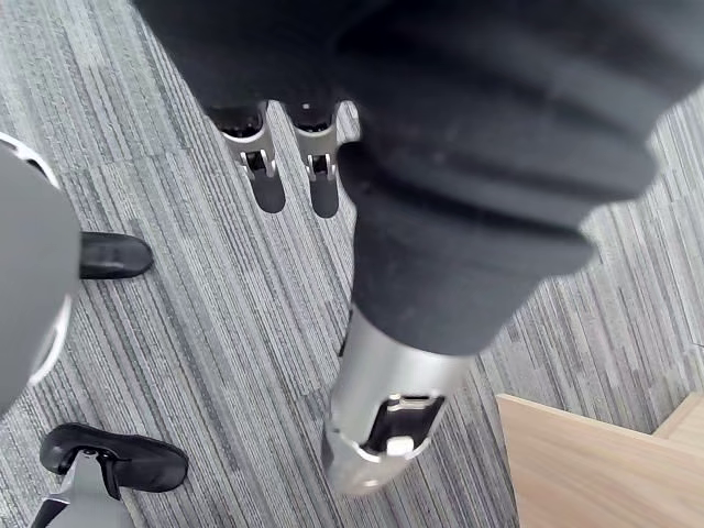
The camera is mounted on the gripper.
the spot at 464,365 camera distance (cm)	6.8
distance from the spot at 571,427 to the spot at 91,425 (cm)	73.4
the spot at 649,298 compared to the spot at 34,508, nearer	spot at 34,508
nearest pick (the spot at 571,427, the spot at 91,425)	spot at 91,425
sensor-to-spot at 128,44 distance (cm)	53.1
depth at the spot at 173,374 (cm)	51.5
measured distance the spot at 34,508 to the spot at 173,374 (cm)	23.5
